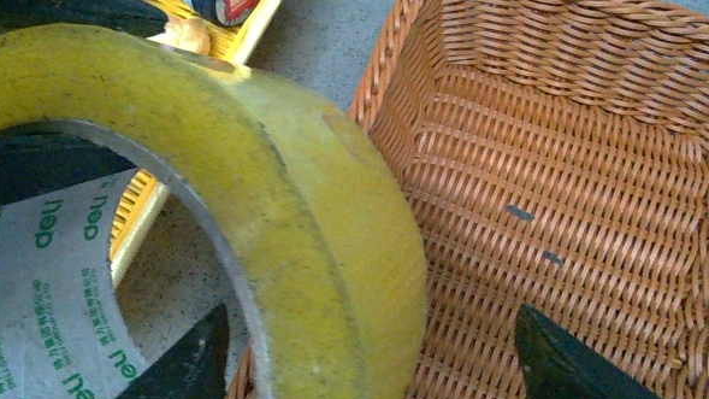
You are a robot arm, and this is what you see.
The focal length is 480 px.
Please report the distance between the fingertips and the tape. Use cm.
The gap between the jaw tips and the tape is about 4.2 centimeters.

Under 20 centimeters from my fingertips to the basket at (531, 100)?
no

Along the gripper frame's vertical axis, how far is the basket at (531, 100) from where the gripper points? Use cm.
The up/down offset of the basket at (531, 100) from the tool axis, in gripper coordinates, is 2.1 centimeters down.

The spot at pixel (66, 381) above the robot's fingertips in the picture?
No.

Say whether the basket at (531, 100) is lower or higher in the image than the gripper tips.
The basket at (531, 100) is higher in the image.

